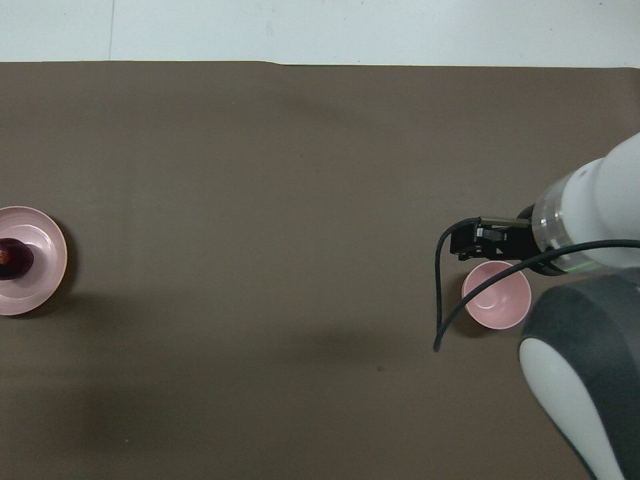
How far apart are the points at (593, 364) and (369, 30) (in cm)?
85.7
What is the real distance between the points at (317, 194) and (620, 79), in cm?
65.9
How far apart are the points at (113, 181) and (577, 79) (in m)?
0.956
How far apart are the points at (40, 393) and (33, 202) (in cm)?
35.8
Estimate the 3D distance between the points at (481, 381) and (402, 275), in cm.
24.1
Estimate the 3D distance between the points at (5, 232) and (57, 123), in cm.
23.4
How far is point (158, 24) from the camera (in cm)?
94.2
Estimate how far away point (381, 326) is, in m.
0.859
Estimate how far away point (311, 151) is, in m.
0.905
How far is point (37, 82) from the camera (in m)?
0.923
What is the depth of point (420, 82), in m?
0.932
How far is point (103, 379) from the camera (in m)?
0.832
